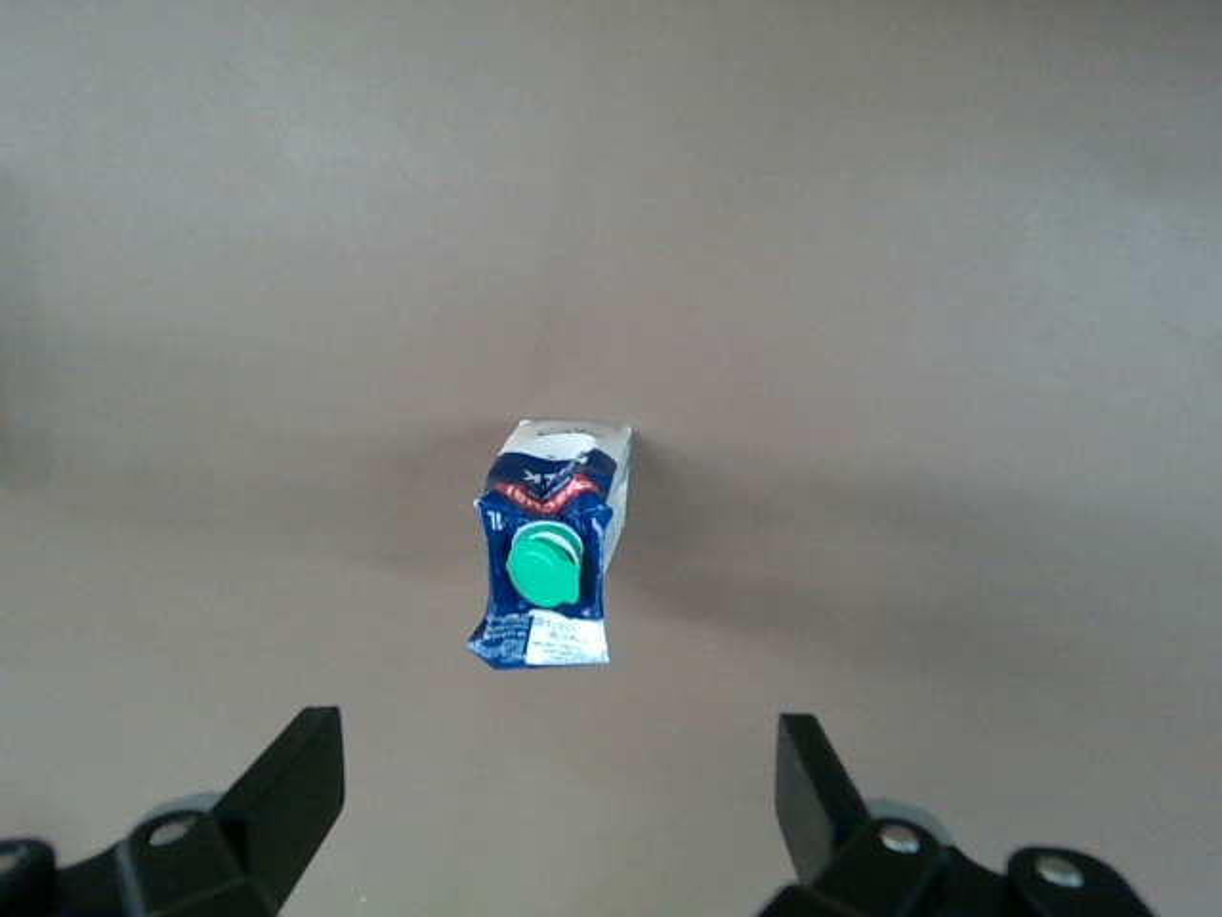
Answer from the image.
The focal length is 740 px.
[request] How wide do my fingers need to spread to hold the green cap? (in centimeters)
[reply] Around 3.2 cm.
[request] Depth of the green cap from the viewer? (in centimeters)
[reply] Around 30.0 cm.
